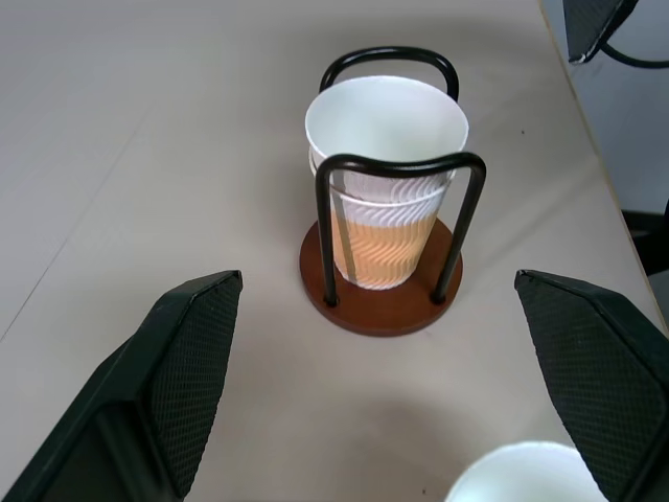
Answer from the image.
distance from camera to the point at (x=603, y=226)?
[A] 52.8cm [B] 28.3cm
B
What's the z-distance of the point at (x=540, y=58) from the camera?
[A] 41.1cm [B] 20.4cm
A
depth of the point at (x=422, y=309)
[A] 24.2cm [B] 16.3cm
A
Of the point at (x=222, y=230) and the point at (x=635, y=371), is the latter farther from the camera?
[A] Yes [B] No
B
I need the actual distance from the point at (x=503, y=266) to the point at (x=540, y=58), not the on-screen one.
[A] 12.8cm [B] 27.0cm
B
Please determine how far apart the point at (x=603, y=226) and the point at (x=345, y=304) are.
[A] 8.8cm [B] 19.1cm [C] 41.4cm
B
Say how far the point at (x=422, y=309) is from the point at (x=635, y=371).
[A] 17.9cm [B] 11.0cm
A
